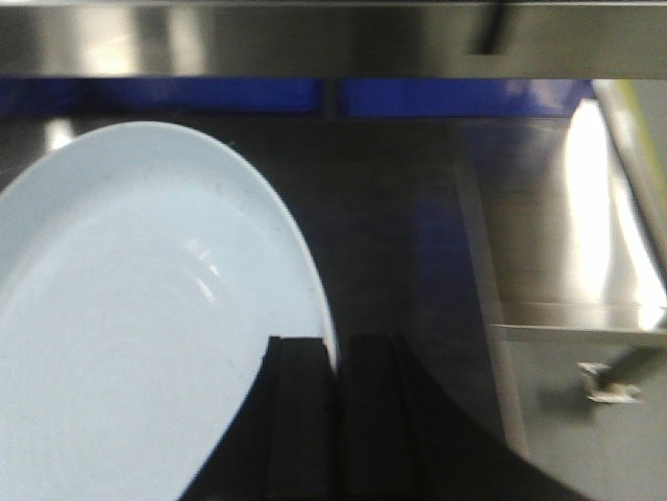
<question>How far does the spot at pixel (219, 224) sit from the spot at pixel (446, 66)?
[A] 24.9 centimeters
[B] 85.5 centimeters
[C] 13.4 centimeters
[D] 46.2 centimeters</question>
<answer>A</answer>
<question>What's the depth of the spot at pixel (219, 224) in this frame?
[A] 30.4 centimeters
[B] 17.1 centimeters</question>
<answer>B</answer>
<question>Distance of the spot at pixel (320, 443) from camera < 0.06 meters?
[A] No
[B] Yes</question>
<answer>A</answer>
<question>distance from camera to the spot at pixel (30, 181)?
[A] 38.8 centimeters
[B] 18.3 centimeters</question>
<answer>B</answer>
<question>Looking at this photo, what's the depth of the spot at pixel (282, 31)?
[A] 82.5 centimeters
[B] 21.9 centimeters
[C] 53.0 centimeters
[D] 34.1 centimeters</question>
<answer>D</answer>
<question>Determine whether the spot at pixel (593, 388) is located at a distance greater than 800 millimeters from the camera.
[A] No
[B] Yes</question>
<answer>B</answer>
